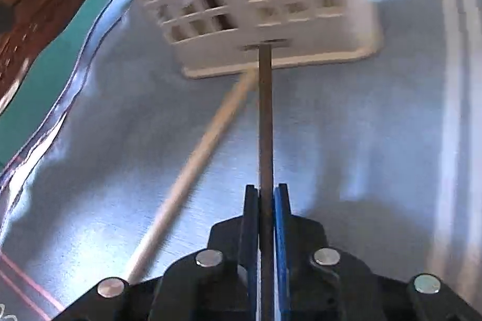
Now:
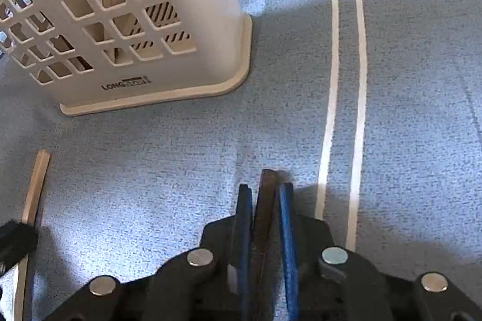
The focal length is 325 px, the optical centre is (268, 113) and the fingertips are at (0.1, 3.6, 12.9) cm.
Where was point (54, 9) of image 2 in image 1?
out of view
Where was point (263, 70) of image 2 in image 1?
[388, 44]
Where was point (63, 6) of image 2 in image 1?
out of view
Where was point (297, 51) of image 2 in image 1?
[415, 31]
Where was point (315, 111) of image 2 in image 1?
[437, 81]
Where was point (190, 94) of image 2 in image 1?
[326, 59]
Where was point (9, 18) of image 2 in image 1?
out of view
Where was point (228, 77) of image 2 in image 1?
[363, 46]
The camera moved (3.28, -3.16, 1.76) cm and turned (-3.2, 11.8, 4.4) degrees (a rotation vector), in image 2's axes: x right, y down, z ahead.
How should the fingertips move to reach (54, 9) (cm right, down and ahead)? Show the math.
In image 1: out of view, so can't triangulate
Estimated depth ≈ 11.4 cm
Right of the camera ≈ -9.3 cm
Down from the camera ≈ -4.6 cm
Offset = (right, down, depth) - fingertips = (-9.3, -4.6, 11.4) - (0.1, 3.6, 12.9) = (-9.4, -8.2, -1.5) cm
Is that point where the fingertips would close? no
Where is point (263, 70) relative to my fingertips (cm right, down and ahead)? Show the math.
In image 1: (388, 44)
Lens distortion: too large to triangulate
Estimated depth ≈ 16.4 cm
Right of the camera = (x - centre x) × depth / focal length = (263 - 268) × 16.4 / 325 = -0.3 cm
Down from the camera = (y - centre y) × depth / focal length = (70 - 113) × 16.4 / 325 = -2.2 cm
Offset = (right, down, depth) - fingertips = (-0.3, -2.2, 16.4) - (0.1, 3.6, 12.9) = (-0.4, -5.8, 3.5) cm
Is that point where the fingertips would close? no
